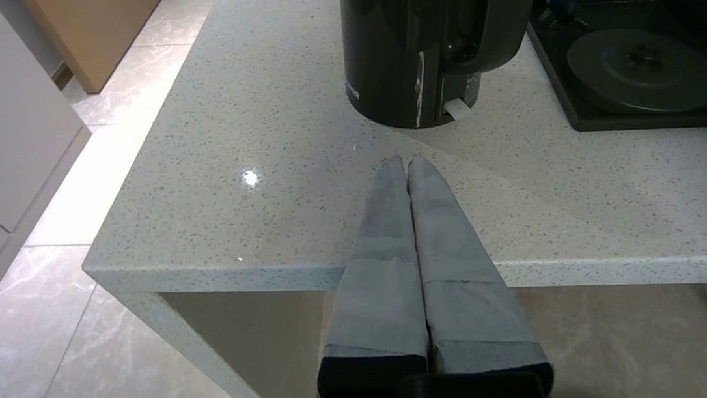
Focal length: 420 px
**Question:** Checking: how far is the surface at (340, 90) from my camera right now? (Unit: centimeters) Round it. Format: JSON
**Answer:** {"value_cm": 45}

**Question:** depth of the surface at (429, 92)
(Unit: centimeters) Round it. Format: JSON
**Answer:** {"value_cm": 36}

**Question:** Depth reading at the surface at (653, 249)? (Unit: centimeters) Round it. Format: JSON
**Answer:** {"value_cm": 31}

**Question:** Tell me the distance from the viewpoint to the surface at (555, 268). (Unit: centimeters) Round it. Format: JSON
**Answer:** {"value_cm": 31}

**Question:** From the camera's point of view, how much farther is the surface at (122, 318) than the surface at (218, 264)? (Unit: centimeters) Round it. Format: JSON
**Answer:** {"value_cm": 105}

